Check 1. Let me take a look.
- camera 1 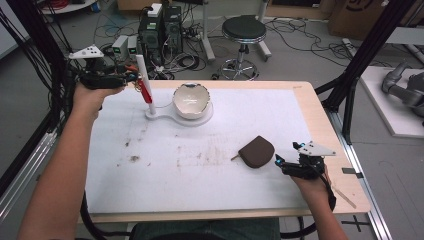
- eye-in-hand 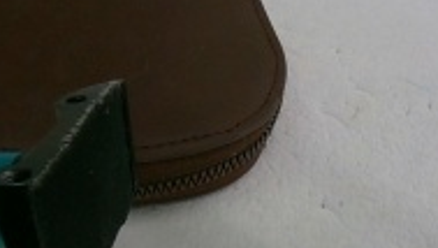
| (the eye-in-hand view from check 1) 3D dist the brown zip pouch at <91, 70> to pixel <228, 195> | 5.3 cm |
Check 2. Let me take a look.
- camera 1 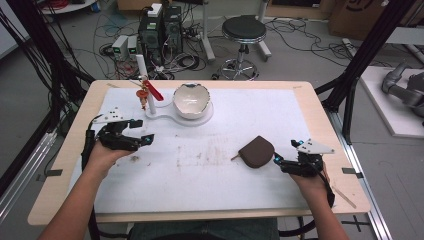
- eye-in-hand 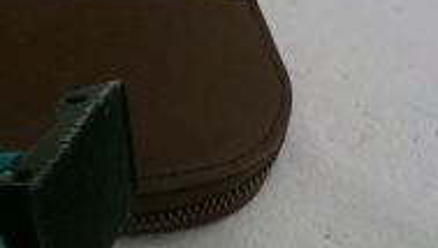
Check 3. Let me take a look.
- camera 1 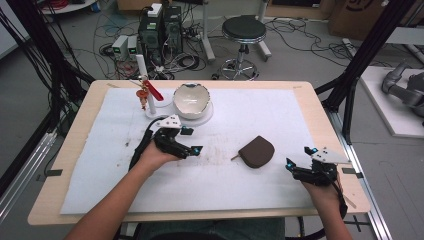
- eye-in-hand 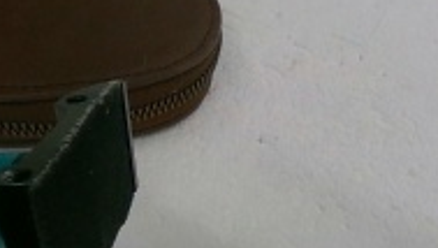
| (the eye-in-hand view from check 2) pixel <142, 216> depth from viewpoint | 13.3 cm |
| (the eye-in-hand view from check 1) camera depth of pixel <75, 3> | 16.3 cm |
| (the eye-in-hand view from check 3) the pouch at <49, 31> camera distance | 16.2 cm |
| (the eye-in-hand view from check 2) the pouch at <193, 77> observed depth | 14.9 cm |
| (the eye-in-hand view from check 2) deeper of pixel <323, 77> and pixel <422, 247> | Pixel <323, 77> |
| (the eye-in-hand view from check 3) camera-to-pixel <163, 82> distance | 15.5 cm |
